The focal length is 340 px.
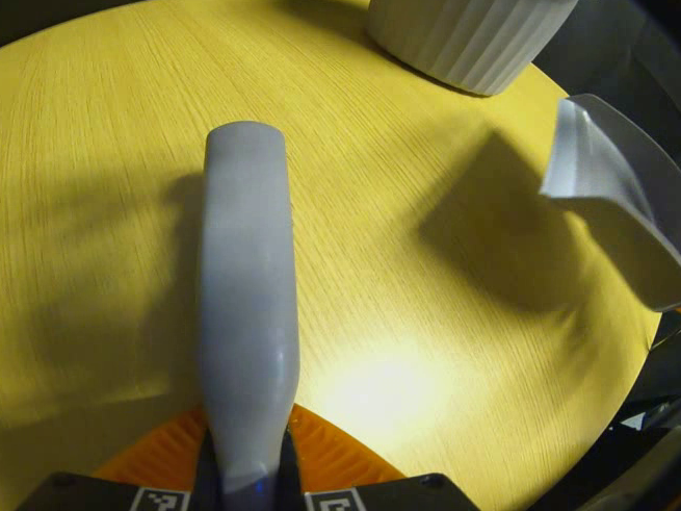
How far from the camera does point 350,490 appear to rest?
0.229 ft

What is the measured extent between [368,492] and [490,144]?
294 millimetres

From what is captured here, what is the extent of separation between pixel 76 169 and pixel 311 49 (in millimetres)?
228

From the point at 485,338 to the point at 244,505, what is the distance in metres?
0.17

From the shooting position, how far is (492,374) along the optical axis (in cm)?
18.2

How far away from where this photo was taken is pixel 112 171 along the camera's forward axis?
152mm

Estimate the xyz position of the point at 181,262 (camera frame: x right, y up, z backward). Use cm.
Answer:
(-7.6, -0.4, -14.7)

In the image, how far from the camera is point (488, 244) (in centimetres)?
21.4

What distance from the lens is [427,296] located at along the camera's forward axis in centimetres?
18.4

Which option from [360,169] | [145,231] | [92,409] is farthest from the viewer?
[360,169]

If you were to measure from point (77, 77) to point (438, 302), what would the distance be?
32.4 cm

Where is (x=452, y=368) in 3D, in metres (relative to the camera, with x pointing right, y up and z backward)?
(0.068, -0.071, -0.174)

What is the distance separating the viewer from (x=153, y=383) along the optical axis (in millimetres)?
123

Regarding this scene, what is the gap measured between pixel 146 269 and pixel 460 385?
185 mm

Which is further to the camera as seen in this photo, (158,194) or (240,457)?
(158,194)

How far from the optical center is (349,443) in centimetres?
10.2

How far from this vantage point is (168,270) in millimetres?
144

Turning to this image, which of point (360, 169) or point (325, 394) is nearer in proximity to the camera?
point (325, 394)

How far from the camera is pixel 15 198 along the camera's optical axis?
0.410 feet

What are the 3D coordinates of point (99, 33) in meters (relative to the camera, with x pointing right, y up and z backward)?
(-0.214, 0.261, -0.194)

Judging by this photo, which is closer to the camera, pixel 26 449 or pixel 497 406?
pixel 26 449

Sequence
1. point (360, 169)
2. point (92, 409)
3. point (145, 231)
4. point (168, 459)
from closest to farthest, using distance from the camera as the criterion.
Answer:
point (168, 459)
point (92, 409)
point (145, 231)
point (360, 169)

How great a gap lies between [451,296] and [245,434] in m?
0.14
